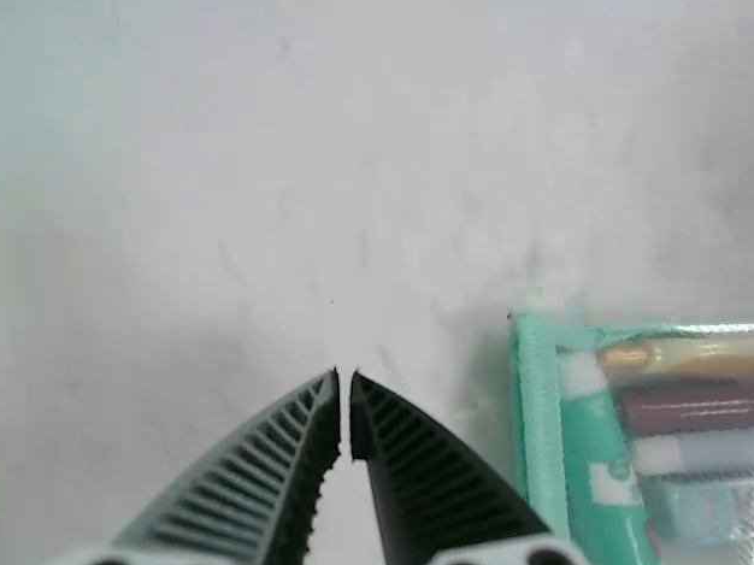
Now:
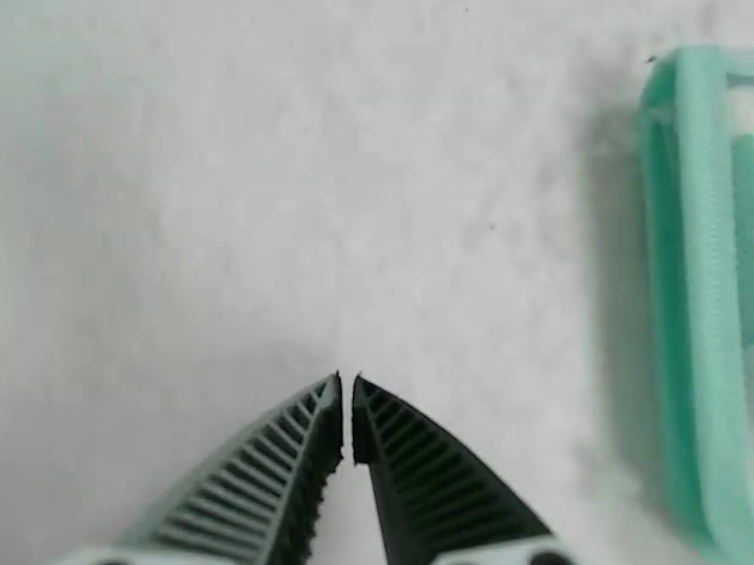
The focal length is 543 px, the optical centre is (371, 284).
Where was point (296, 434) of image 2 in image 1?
on the gripper
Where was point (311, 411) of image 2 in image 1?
on the gripper
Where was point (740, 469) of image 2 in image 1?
out of view
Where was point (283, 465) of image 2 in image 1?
on the gripper
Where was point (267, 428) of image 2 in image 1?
on the gripper
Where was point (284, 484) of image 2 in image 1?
on the gripper
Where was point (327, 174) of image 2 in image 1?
hidden
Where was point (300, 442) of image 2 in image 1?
on the gripper
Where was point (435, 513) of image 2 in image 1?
on the gripper
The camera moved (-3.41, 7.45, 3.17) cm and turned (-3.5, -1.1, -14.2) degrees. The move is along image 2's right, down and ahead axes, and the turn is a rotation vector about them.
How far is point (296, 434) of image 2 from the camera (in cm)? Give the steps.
Same point in image 1: it moves with the camera, so can't triangulate
Depth ≈ 11.2 cm
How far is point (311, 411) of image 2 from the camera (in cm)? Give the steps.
Same point in image 1: it moves with the camera, so can't triangulate
Depth ≈ 12.2 cm
